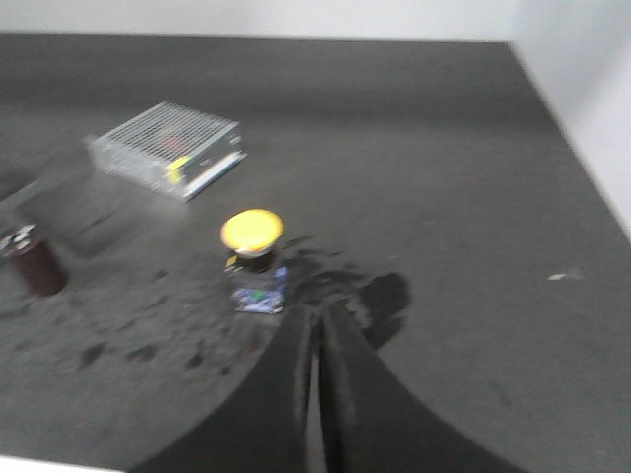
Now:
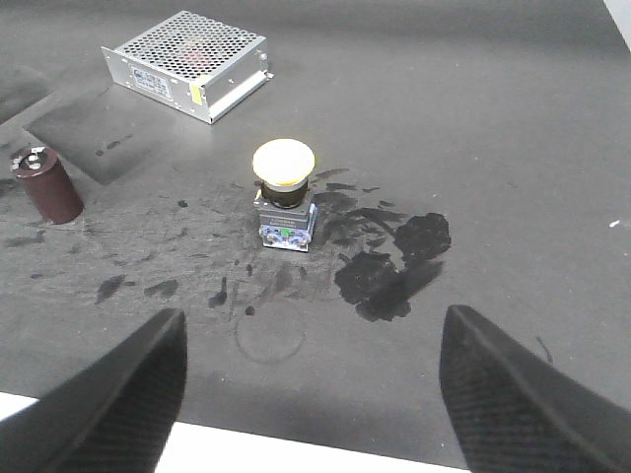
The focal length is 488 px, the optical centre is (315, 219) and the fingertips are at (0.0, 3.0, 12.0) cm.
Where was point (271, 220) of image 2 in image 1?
[244, 284]
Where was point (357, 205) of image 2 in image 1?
[324, 268]
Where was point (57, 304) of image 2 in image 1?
[41, 371]
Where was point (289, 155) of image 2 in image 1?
[257, 223]
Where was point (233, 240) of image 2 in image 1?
[209, 306]
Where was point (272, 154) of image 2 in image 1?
[241, 223]
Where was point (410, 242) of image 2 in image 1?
[373, 301]
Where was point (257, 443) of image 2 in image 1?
out of view
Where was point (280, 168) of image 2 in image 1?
[248, 236]
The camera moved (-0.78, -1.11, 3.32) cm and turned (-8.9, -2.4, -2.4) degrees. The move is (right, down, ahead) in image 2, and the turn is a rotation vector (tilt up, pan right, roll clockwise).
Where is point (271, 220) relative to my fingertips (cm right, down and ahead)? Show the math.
Same point in image 1: (244, 284)
Lens distortion: small
With the camera's turn undone = (244, 284) rotated by (8.9, 2.4, 2.4) degrees = (264, 205)
Parallax in y = 205 - 220 = -15 px
Pixels from centre = 205 - 219 = -14 px
Depth = (focal length * move down - pixels from centre * move ahead) / parallax = (488 * (-1.11) - (-14) * 3.32) / (-15) = (-541.68 - (-46.48)) / (-15) = -495.2 / (-15) = 33.0 cm
Right of the camera = (x - centre x) * depth / focal length = (271 - 315) * 33.0 / 488 = -3.0 cm
Down from the camera = (y - centre y) * depth / focal length = (220 - 219) * 33.0 / 488 = 0.1 cm
Offset = (right, down, depth) - fingertips = (-3.0, 0.1, 33.0) - (0.0, 3.0, 12.0) = (-3.0, -2.9, 21.0) cm
Is that point where the fingertips would close? no
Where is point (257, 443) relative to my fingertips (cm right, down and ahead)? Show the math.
Same point in image 1: out of view, so can't triangulate
Depth ~ 24.4 cm
Right of the camera = (x - centre x) * depth / focal length = (257 - 315) * 24.4 / 488 = -2.9 cm
Down from the camera = (y - centre y) * depth / focal length = (443 - 219) * 24.4 / 488 = 11.2 cm
Offset = (right, down, depth) - fingertips = (-2.9, 11.2, 24.4) - (0.0, 3.0, 12.0) = (-2.9, 8.2, 12.4) cm
Is that point where the fingertips would close? no
